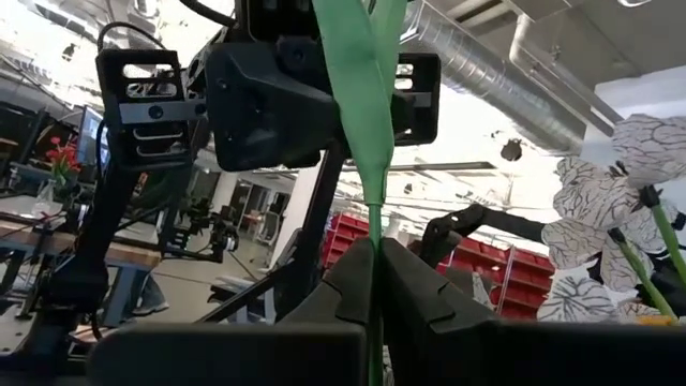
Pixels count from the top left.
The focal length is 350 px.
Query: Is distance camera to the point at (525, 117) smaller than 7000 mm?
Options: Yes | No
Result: Yes
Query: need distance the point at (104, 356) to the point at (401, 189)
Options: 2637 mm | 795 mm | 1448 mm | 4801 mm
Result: 4801 mm
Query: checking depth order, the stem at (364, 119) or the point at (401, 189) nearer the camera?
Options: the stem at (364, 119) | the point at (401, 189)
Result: the stem at (364, 119)
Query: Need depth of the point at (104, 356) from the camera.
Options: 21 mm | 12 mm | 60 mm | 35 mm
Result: 35 mm
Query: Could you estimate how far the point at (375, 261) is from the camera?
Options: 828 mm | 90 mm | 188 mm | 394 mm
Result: 90 mm
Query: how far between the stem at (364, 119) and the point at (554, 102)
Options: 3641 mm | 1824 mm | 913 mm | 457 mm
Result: 3641 mm
